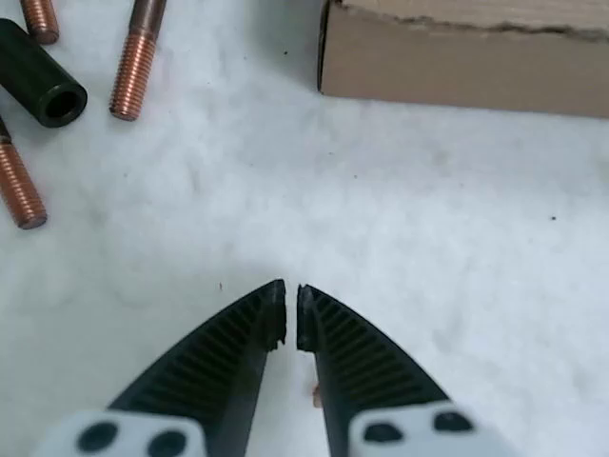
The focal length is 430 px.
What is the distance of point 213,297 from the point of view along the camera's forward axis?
147 millimetres

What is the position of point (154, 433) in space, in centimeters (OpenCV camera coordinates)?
(-2.7, 3.5, 7.3)

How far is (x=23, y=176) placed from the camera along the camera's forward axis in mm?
142

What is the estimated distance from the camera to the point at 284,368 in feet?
0.475

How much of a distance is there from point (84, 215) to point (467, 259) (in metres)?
0.134

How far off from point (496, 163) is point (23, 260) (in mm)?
169

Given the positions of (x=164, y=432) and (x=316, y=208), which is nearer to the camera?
(x=164, y=432)

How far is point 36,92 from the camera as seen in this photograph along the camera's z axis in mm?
137

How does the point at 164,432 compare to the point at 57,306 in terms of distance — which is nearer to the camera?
the point at 164,432

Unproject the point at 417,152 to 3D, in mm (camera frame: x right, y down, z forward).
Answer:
(38, -28, 157)

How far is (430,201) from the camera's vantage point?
0.155 metres

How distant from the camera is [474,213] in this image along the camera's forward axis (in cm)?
15.5

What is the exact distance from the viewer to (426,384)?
9.1cm

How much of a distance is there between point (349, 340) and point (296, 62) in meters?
0.104

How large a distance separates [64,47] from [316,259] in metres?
0.118

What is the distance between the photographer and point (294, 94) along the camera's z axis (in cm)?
15.7

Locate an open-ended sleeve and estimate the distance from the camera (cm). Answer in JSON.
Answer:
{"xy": [37, 84], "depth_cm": 13.8}

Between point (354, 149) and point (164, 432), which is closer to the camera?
point (164, 432)
